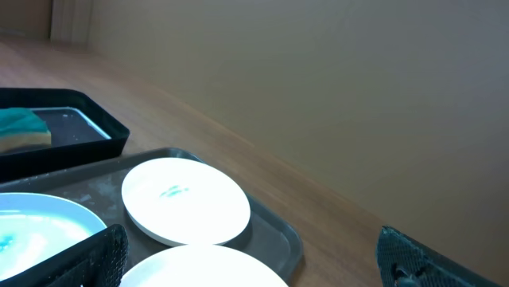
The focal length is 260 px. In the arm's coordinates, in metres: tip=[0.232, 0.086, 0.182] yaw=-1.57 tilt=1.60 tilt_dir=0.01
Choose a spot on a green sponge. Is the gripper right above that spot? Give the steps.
Green sponge: at (25, 132)
Going straight down, the gripper lands: below the picture
Gap right in the picture ≈ -0.270 m
Gap up in the picture ≈ 0.253 m
Picture right, in the arm's axes = (cos(yaw), sin(yaw)) = (cos(-1.57), sin(-1.57)) = (0.001, -1.000)
Picture up, in the arm's axes = (-sin(yaw), cos(yaw)) = (1.000, 0.001)
Move = gap right * picture right + gap up * picture up = -0.270 * (0.001, -1.000) + 0.253 * (1.000, 0.001) = (0.253, 0.270) m
New position = tip + move = (0.232, 0.086) + (0.253, 0.270) = (0.485, 0.356) m
Length of the move = sqrt(0.253^2 + 0.270^2) = 0.370 m
Lined up (within 0.02 m)? 0.370 >= 0.02, so no
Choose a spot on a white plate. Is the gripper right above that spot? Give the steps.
White plate: at (186, 203)
Going straight down, the gripper lands: below the picture
Gap right in the picture ≈ -0.031 m
Gap up in the picture ≈ 0.239 m
Picture right, in the arm's axes = (cos(yaw), sin(yaw)) = (cos(-1.57), sin(-1.57)) = (0.001, -1.000)
Picture up, in the arm's axes = (-sin(yaw), cos(yaw)) = (1.000, 0.001)
Move = gap right * picture right + gap up * picture up = -0.031 * (0.001, -1.000) + 0.239 * (1.000, 0.001) = (0.239, 0.031) m
New position = tip + move = (0.232, 0.086) + (0.239, 0.031) = (0.471, 0.117) m
Length of the move = sqrt(0.239^2 + 0.031^2) = 0.241 m
Lined up (within 0.02 m)? 0.241 >= 0.02, so no
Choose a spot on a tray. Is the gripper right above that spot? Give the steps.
Tray: at (87, 183)
Going straight down, the gripper lands: below the picture
Gap right in the picture ≈ -0.164 m
Gap up in the picture ≈ 0.221 m
Picture right, in the arm's axes = (cos(yaw), sin(yaw)) = (cos(-1.57), sin(-1.57)) = (0.001, -1.000)
Picture up, in the arm's axes = (-sin(yaw), cos(yaw)) = (1.000, 0.001)
Move = gap right * picture right + gap up * picture up = -0.164 * (0.001, -1.000) + 0.221 * (1.000, 0.001) = (0.221, 0.164) m
New position = tip + move = (0.232, 0.086) + (0.221, 0.164) = (0.453, 0.250) m
Length of the move = sqrt(0.221^2 + 0.164^2) = 0.275 m
Lined up (within 0.02 m)? 0.275 >= 0.02, so no
